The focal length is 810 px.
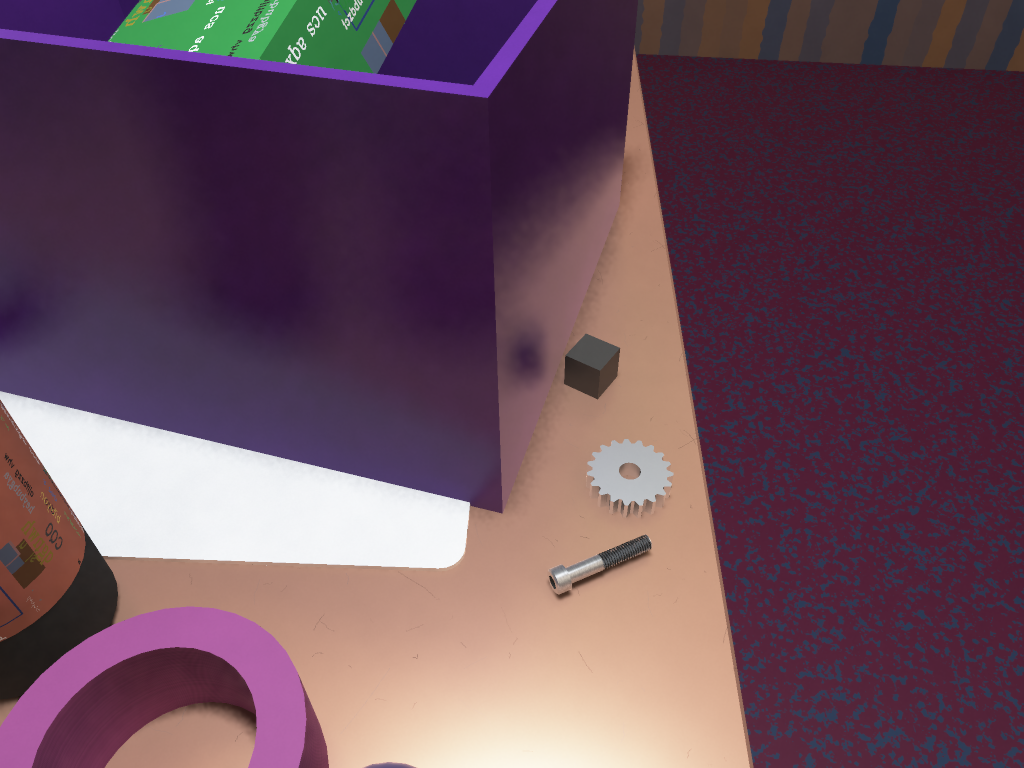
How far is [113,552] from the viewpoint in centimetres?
39.5

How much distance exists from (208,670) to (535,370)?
0.206 metres

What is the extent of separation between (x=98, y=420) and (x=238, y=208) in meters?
0.206

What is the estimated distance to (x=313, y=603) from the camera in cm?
37.7

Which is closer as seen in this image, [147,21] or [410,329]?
[410,329]

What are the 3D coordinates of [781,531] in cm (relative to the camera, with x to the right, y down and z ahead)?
(43.4, 23.7, 130.2)

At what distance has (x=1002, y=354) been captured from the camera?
1.593 m

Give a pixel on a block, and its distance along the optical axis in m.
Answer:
(591, 366), 0.455 m

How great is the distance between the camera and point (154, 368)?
0.414 metres

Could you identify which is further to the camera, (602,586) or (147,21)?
(147,21)

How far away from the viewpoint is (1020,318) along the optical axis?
166.9 cm

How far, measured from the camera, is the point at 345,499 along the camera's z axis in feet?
1.364

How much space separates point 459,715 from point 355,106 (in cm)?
24.3

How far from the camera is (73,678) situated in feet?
0.990

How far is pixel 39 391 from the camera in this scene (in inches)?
18.24

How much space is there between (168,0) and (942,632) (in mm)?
1230

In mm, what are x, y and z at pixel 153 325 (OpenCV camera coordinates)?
(-173, -28, 390)

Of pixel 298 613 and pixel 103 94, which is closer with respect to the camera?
pixel 103 94
